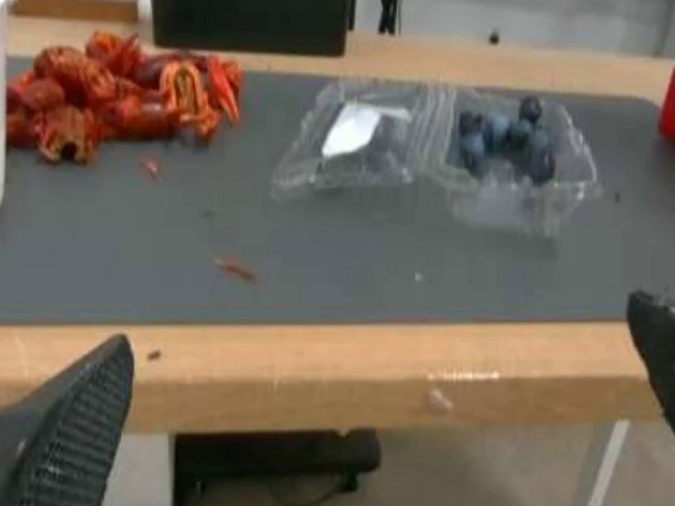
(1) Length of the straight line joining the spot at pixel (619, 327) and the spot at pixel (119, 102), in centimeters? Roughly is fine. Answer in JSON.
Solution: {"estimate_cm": 35}
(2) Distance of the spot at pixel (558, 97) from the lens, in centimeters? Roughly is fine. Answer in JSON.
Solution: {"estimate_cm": 69}
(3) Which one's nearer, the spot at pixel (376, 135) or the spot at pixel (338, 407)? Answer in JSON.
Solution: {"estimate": "spot at pixel (338, 407)"}
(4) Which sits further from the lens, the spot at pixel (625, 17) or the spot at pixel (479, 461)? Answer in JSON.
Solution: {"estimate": "spot at pixel (625, 17)"}
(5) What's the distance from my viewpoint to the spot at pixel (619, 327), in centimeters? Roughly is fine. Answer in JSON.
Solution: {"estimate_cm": 31}
